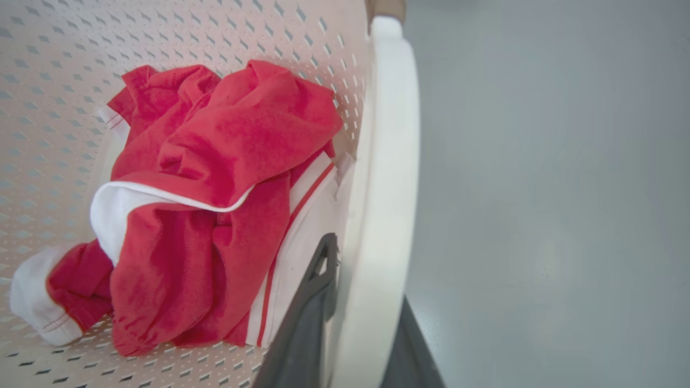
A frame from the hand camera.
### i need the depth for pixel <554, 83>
The estimated depth of pixel <554, 83> from the camera is 217 mm.

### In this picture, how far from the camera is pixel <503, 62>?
The camera sees pixel <503, 62> at a depth of 226 mm.

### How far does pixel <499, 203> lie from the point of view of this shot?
Relative to the camera, pixel <499, 203> sits at a depth of 214 mm.

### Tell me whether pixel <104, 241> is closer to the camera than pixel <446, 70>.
yep

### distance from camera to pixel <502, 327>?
Looking through the camera, pixel <502, 327> is about 204 mm away.

